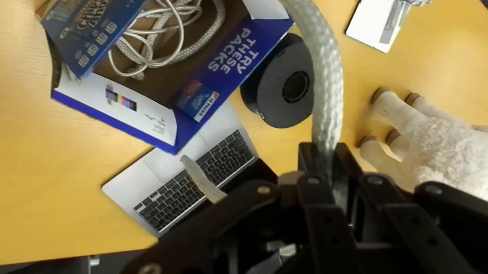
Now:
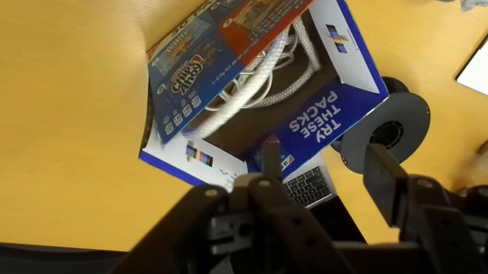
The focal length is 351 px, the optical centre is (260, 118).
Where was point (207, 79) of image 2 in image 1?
[119, 4]
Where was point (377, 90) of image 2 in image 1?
[286, 15]
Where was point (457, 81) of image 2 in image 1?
[346, 34]
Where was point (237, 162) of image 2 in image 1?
[163, 109]
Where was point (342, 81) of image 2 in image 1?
[253, 17]
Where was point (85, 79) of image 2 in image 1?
out of view
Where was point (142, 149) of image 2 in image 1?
[54, 90]
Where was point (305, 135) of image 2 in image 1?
[226, 71]
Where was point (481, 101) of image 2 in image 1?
[367, 53]
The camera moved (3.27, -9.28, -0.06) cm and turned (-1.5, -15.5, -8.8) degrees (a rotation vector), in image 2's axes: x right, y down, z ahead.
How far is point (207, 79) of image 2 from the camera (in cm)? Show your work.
In image 1: (119, 4)
Lens distortion: small
Without the rotation = (119, 4) rotated by (1.5, 15.5, 8.8) degrees = (238, -11)
Parallax in y = -11 − 79 = -90 px
Pixels from centre = -11 − 118 = -129 px
Depth = (focal length × move down − pixels from centre × move ahead) ÷ parallax = (351 × (-9.28) − (-129) × (-0.06)) ÷ (-90) = (-3257.28 − 7.74) ÷ (-90) = -3265.02 ÷ (-90) = 36.3 cm
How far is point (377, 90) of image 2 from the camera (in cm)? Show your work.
In image 1: (286, 15)
Lens distortion: small
Without the rotation = (286, 15) rotated by (1.5, 15.5, 8.8) degrees = (404, 11)
Parallax in y = 11 − 90 = -79 px
Pixels from centre = 11 − 118 = -107 px
Depth = (focal length × move down − pixels from centre × move ahead) ÷ parallax = (351 × (-9.28) − (-107) × (-0.06)) ÷ (-79) = (-3257.28 − 6.42) ÷ (-79) = -3263.7 ÷ (-79) = 41.3 cm
